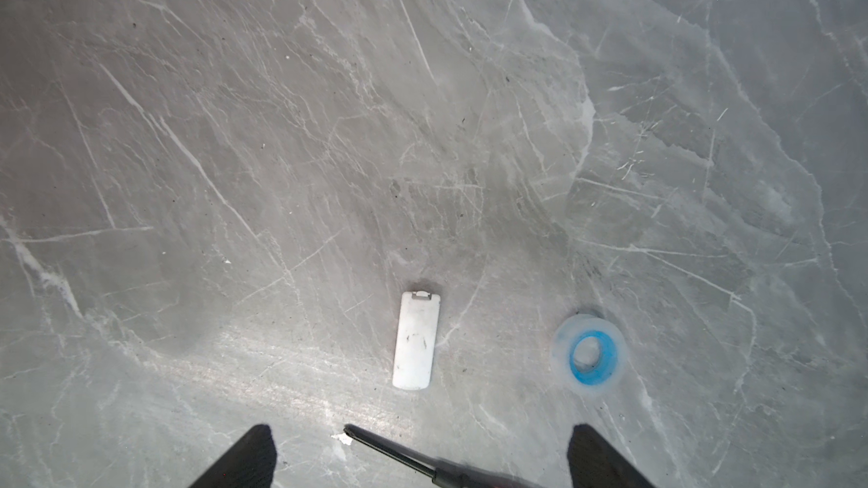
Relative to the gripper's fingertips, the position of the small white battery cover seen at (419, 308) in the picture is higher.
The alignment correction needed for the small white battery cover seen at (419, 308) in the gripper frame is 0.1 in to the left and 1.4 in down.
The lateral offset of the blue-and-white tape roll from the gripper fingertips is 4.5 in to the right.
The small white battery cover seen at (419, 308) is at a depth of 8.2 in.
